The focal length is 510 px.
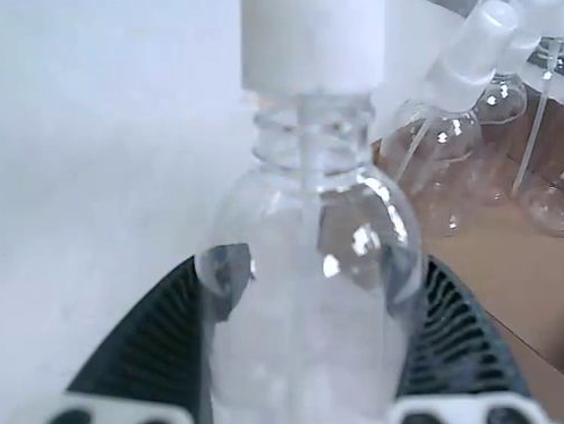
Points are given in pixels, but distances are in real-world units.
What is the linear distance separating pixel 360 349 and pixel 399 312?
0.42 inches

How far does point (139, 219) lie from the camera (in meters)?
0.296

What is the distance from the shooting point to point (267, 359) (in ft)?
0.339

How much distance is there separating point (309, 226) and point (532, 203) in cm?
25.7

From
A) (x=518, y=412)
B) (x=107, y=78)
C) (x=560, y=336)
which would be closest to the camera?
(x=518, y=412)

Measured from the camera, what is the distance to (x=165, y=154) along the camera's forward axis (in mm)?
333

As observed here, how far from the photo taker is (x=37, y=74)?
15.19 inches

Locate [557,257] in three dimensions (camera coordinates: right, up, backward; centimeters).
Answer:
(16.1, -2.7, -28.9)

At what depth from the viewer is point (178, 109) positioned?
365 millimetres

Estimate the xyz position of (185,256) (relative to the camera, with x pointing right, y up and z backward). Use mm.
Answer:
(-51, -24, -279)

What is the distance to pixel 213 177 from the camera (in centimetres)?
32.1

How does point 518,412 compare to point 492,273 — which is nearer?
point 518,412

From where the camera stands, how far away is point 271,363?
0.104 metres

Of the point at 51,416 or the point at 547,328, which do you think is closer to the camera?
the point at 51,416

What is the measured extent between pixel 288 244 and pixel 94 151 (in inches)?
10.50

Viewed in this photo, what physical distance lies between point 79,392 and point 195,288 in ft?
0.118

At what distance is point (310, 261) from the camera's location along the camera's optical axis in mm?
97

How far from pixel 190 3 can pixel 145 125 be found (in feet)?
0.602

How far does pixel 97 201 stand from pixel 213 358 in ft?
0.722

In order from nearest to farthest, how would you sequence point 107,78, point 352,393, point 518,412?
point 518,412, point 352,393, point 107,78

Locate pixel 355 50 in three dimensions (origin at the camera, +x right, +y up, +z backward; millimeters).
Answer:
(12, 27, -83)

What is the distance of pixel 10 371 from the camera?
0.773ft

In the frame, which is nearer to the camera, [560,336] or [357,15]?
[357,15]
